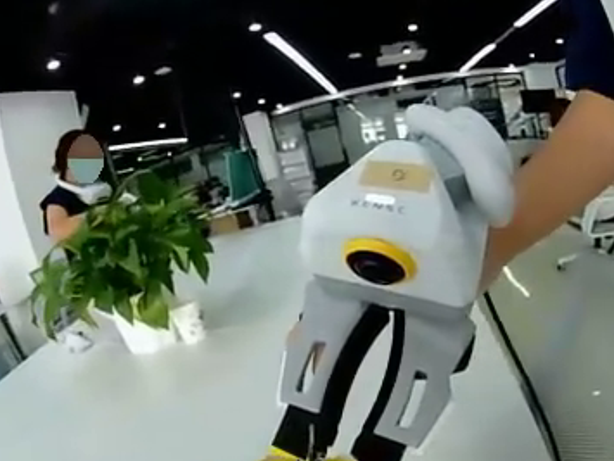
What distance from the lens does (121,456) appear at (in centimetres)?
35.6

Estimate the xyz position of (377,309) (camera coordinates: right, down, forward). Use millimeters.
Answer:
(34, 37, 167)

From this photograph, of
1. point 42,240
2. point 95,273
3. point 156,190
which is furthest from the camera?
point 42,240

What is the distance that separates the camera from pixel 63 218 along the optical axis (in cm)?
119.8

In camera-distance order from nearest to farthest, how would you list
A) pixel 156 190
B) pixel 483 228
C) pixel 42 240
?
1. pixel 483 228
2. pixel 156 190
3. pixel 42 240

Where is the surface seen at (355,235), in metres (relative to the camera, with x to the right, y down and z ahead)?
(0.017, 0.002, 0.125)

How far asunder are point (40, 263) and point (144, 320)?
263.9cm

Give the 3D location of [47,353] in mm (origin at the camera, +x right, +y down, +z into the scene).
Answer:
(-751, 316, 813)

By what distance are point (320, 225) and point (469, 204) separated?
5.8 cm

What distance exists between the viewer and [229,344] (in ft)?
2.015

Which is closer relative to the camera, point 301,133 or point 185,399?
point 185,399

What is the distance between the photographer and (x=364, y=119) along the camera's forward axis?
5402 mm

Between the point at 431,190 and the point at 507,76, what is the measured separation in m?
6.371

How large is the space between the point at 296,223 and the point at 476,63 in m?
5.255

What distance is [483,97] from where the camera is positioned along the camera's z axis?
513.8 centimetres

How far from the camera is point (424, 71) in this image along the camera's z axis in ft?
17.094

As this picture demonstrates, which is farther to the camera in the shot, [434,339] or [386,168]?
[434,339]

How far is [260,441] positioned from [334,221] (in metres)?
0.328

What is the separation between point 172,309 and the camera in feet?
2.070

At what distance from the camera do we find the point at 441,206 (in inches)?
4.57

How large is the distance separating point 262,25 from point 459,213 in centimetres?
415.6

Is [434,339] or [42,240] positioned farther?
[42,240]

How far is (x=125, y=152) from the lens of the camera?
4.635 meters
